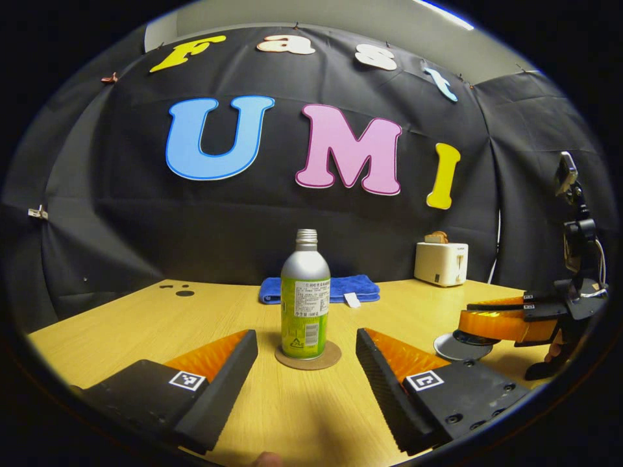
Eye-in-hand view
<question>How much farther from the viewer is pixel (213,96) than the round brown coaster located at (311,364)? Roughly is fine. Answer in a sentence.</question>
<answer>Pixel (213,96) is more remote from the camera than the round brown coaster located at (311,364) by 270 mm.</answer>
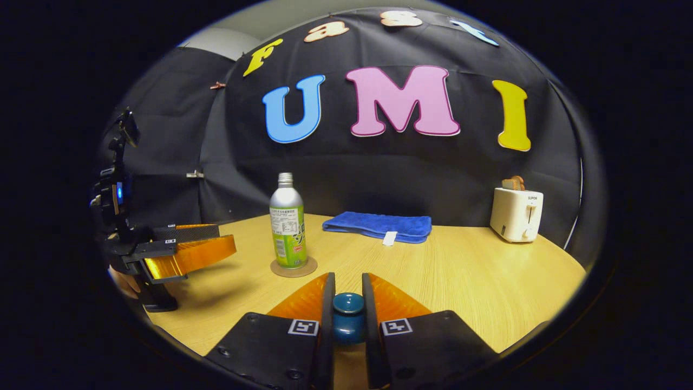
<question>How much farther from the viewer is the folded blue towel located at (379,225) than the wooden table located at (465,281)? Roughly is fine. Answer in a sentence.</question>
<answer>The folded blue towel located at (379,225) is more remote from the camera than the wooden table located at (465,281) by 351 mm.</answer>
